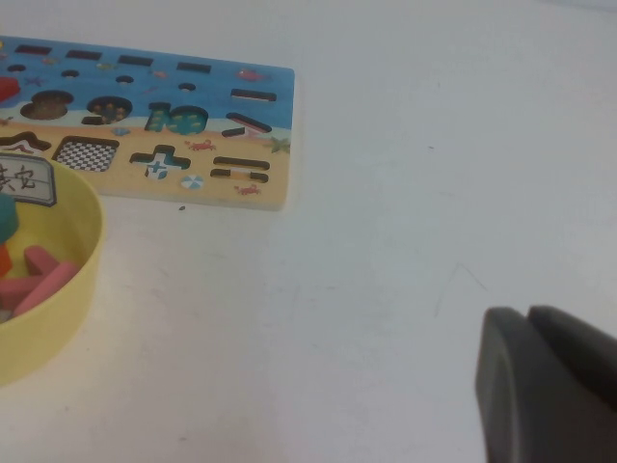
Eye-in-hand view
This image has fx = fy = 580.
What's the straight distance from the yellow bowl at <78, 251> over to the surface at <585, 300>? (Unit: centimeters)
26.7 cm

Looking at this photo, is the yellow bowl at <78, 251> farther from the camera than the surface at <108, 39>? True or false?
False

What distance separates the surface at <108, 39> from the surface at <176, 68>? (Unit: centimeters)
8.1 cm

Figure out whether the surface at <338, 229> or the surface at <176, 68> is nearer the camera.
The surface at <338, 229>

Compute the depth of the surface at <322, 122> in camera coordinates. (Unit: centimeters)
43.7 cm

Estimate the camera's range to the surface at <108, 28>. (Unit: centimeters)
52.2 cm

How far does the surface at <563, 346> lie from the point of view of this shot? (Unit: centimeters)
9.7 cm

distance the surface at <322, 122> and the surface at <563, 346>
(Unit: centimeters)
35.7 cm

